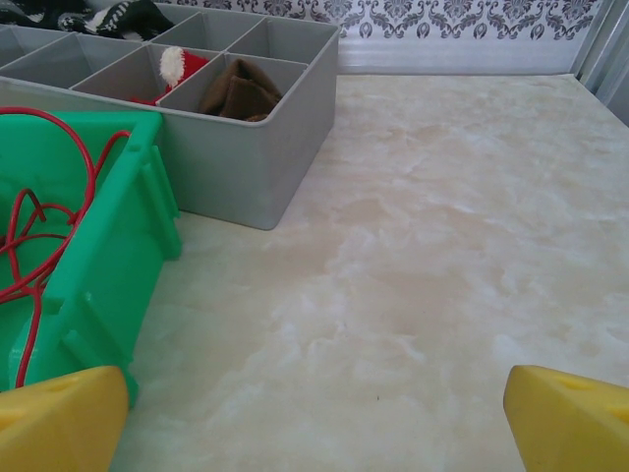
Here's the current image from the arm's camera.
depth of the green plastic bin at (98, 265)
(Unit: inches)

5.8

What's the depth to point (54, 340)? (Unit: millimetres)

116

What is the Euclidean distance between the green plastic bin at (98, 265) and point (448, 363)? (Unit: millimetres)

164

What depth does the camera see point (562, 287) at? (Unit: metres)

0.224

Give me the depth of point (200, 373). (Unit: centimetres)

18.8

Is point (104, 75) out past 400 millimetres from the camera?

no

